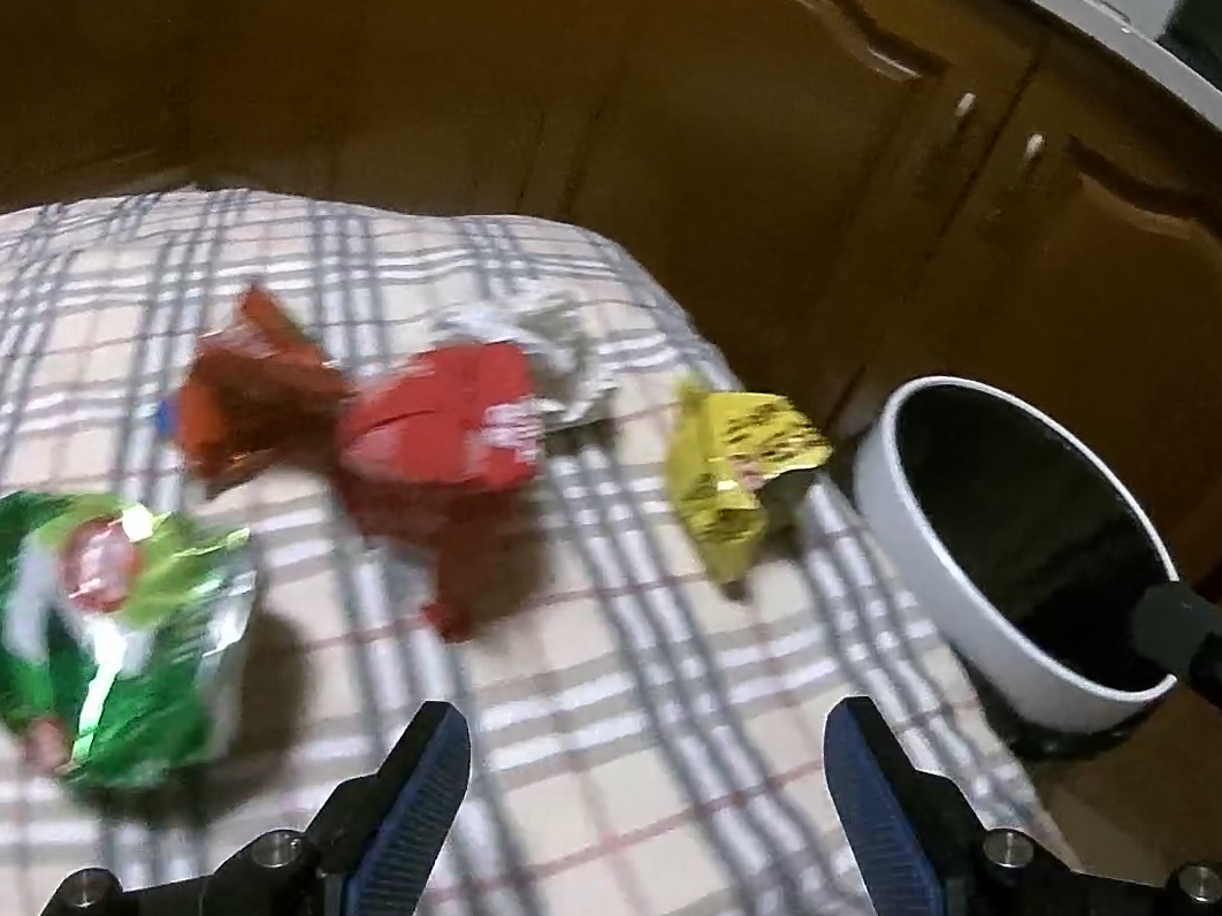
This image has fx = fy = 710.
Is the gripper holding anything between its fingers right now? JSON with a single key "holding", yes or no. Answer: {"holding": "no"}
Tell me how wide the yellow wrapper seen at (738, 465) is. [centimetres] Roughly is fine. Write numbers in words. Answer: Five centimetres
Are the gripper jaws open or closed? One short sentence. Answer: The gripper jaws are open.
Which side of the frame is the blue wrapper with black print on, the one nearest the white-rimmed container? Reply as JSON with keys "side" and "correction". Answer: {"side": "right", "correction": "the wrapper with black print nearest the container is yellow, not blue"}
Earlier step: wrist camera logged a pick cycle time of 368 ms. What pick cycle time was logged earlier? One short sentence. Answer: The logged pick cycle time was 368 ms.
